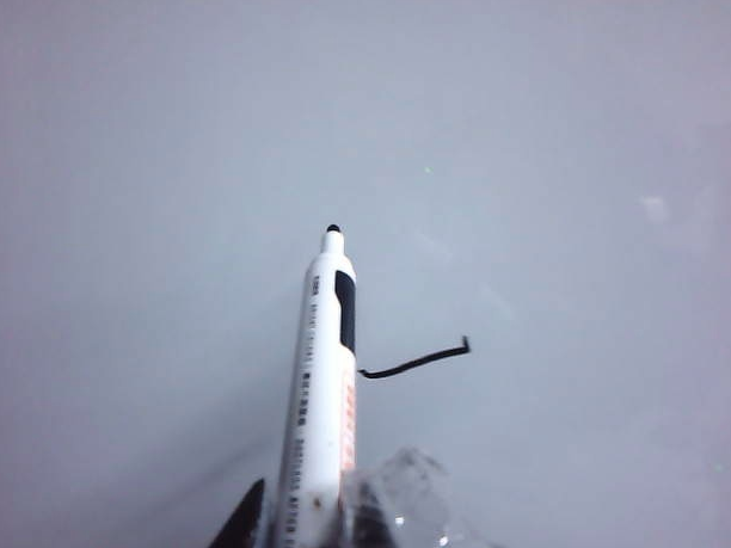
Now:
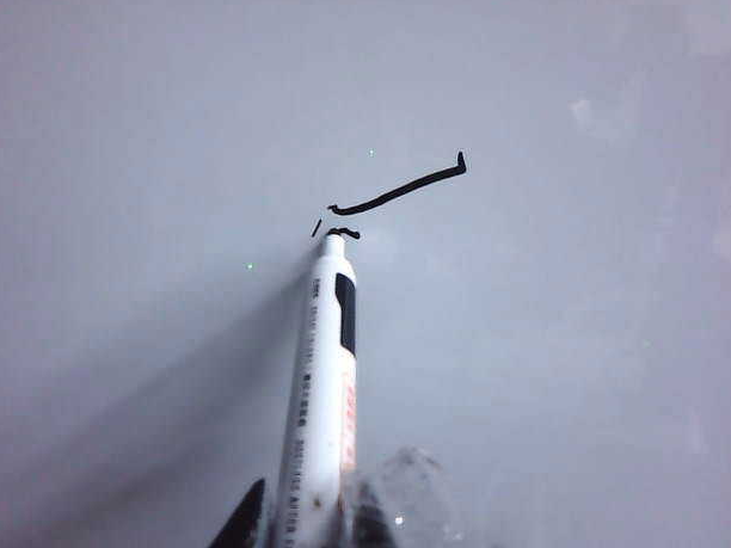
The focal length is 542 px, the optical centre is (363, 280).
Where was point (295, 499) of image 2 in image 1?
on the gripper
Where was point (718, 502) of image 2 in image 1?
out of view
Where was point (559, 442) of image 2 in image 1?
out of view
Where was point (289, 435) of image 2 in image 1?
on the gripper
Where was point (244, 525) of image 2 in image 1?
on the gripper
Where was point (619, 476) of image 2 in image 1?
out of view
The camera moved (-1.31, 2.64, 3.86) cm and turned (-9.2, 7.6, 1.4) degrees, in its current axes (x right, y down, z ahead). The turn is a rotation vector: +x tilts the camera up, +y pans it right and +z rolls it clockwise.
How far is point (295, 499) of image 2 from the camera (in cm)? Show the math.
Same point in image 1: it moves with the camera, so can't triangulate
Estimated depth ≈ 9.5 cm
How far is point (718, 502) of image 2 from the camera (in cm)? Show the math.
Same point in image 1: out of view, so can't triangulate
Estimated depth ≈ 17.0 cm
